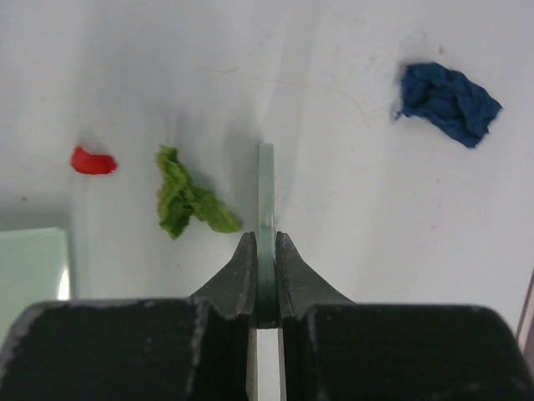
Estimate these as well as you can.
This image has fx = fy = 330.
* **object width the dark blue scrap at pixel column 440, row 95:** 0.052 m
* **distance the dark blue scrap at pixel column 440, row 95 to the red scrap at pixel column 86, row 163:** 0.327 m
